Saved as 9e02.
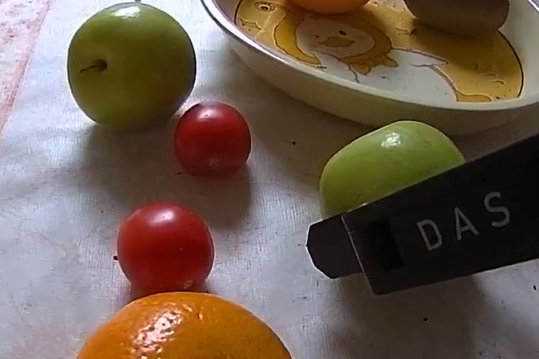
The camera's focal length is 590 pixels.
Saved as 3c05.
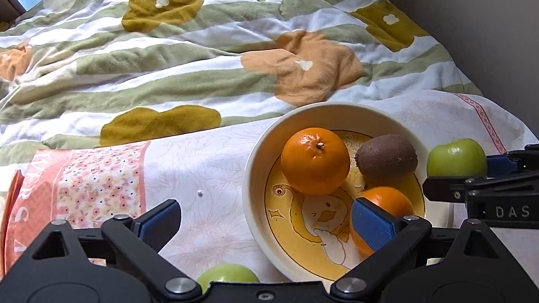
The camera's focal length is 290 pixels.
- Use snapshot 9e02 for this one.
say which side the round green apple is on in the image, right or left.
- left
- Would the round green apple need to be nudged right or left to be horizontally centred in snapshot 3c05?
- left
